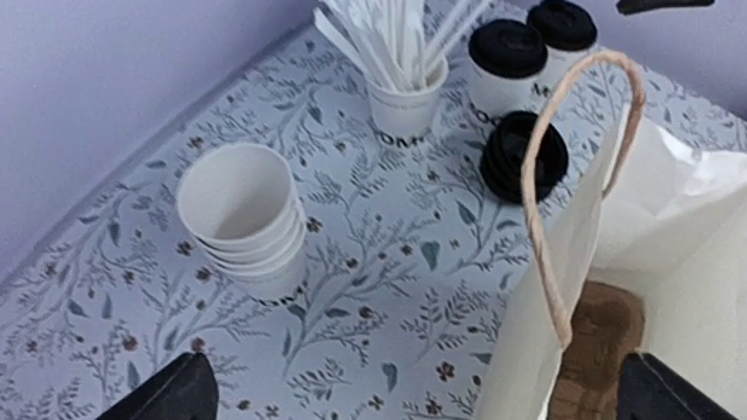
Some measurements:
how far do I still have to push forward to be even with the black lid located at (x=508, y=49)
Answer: Roughly 43.2 cm
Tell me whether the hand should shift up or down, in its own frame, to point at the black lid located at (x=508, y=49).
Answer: Down
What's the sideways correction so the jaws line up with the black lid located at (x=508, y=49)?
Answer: Right 9.8 cm
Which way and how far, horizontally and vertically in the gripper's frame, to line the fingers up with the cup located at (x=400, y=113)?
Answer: Left 1.6 cm; down 9.9 cm
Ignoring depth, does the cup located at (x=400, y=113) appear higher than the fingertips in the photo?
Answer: Yes
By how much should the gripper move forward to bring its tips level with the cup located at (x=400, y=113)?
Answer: Roughly 39.7 cm
